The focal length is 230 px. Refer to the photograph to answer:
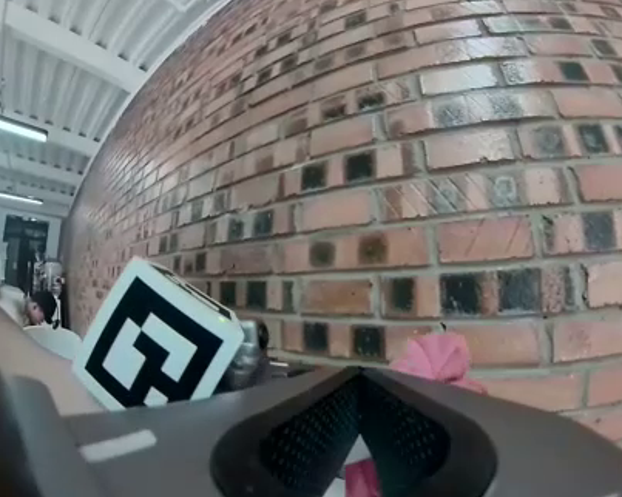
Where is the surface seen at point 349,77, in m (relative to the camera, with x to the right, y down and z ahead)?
(0.055, -0.300, 0.355)

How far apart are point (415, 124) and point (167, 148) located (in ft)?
2.620

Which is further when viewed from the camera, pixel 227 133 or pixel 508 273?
pixel 227 133

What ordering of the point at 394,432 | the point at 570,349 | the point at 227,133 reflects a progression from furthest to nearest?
the point at 227,133, the point at 570,349, the point at 394,432

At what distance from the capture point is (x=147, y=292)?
0.094m

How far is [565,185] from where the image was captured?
16.6 centimetres

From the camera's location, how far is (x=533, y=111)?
0.190 m

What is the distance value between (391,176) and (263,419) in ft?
0.982

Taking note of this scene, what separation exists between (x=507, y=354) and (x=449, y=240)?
15.0cm

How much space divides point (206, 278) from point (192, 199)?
0.687ft

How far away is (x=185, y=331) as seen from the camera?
91mm

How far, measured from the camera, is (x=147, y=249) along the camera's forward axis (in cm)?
70.1

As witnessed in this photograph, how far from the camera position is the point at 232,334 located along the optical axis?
3.64 inches

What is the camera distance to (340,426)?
0.285 ft

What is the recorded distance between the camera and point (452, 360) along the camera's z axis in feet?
0.455

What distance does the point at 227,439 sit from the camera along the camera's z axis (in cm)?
5.3

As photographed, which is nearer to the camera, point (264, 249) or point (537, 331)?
point (537, 331)

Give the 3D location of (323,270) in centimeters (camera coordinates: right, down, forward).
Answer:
(1.7, 3.2, 33.1)

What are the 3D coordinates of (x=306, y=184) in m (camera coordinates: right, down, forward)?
(-0.009, -0.102, 0.369)

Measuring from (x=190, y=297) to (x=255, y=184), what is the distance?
1.218ft

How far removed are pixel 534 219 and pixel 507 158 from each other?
0.276 feet

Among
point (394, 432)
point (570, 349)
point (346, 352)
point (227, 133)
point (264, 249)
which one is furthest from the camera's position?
point (227, 133)

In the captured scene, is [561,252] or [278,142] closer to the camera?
[561,252]
